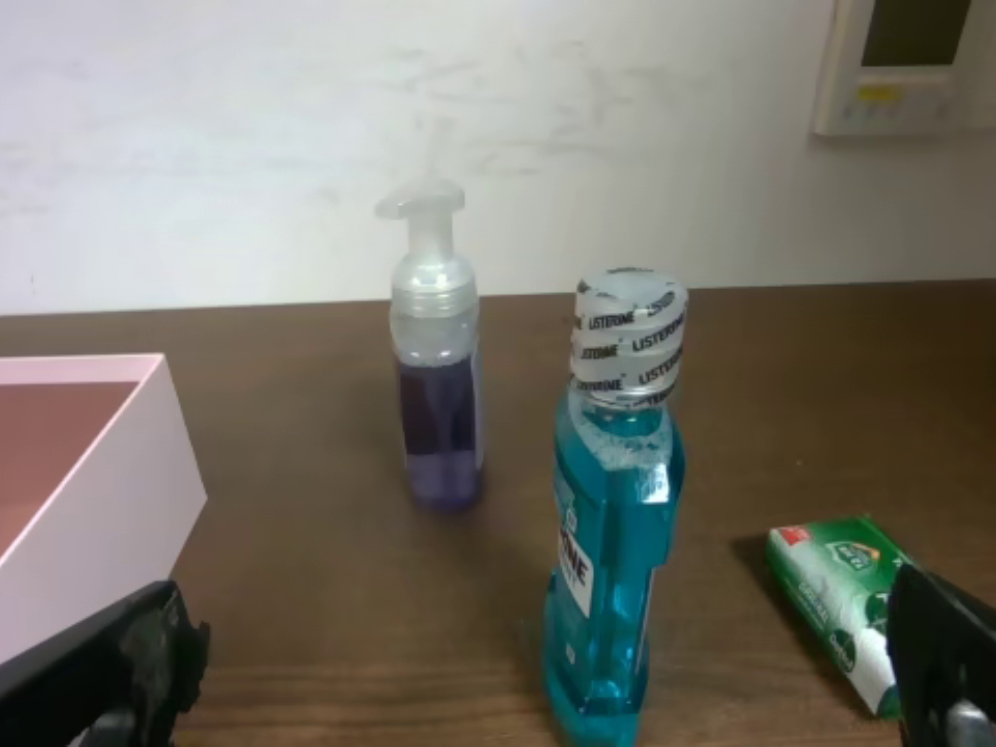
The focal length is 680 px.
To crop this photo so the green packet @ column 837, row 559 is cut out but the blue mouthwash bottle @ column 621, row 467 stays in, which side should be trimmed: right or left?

Right

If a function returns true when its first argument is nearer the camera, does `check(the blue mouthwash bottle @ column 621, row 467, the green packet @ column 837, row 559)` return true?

Yes

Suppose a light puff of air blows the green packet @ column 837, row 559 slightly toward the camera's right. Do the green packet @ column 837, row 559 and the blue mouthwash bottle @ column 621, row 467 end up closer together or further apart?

Further apart

